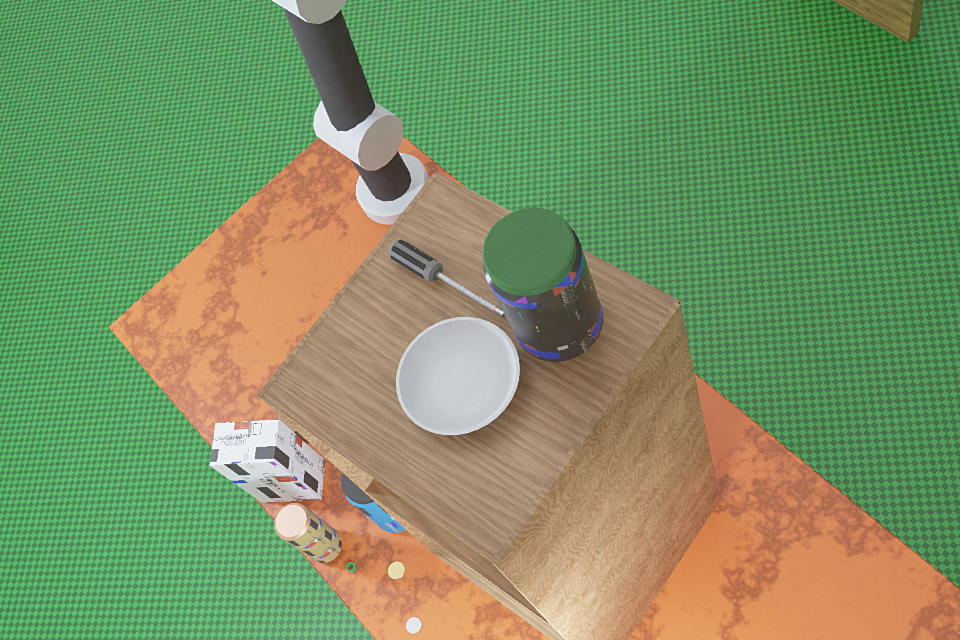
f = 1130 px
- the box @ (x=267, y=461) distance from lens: 5.1 ft
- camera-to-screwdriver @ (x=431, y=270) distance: 3.6 ft
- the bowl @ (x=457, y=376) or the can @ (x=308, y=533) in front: the bowl
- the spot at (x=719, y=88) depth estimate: 9.1 ft
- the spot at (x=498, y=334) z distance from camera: 3.4 ft
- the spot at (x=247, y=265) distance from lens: 6.3 ft
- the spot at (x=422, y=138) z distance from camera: 9.7 ft
